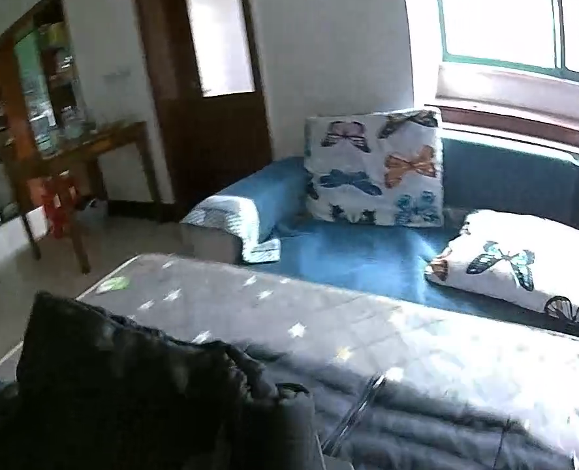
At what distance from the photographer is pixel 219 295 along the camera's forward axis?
1.906 feet

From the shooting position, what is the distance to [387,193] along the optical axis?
1.484 meters

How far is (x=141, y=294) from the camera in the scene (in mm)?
609

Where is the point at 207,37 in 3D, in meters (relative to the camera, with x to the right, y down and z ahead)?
(-0.448, -1.183, 2.134)

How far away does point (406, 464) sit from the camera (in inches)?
10.44

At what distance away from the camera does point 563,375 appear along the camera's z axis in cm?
35.2

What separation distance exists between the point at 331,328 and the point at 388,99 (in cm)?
133.0

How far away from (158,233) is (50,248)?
0.936 meters

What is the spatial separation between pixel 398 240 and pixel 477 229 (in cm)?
29.0

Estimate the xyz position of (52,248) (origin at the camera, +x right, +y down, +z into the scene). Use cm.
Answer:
(-168.8, 2.7, 253.8)

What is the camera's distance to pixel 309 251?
132.2 cm

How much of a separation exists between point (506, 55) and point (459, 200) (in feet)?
3.282

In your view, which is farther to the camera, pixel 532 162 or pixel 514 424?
pixel 532 162

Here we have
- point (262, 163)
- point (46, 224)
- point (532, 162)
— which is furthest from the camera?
point (46, 224)

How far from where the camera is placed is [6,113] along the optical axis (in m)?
3.004

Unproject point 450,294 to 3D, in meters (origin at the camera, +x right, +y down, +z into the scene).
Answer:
(0.447, 0.151, 1.043)

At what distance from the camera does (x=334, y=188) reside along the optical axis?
1560mm

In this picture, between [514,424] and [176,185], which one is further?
[176,185]

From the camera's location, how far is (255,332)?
1.618 ft

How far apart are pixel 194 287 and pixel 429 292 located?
0.709 m

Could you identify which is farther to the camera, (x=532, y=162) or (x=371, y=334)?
(x=532, y=162)

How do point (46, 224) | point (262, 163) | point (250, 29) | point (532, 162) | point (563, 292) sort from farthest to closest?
point (46, 224), point (262, 163), point (250, 29), point (532, 162), point (563, 292)

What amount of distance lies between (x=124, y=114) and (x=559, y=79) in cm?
242.3
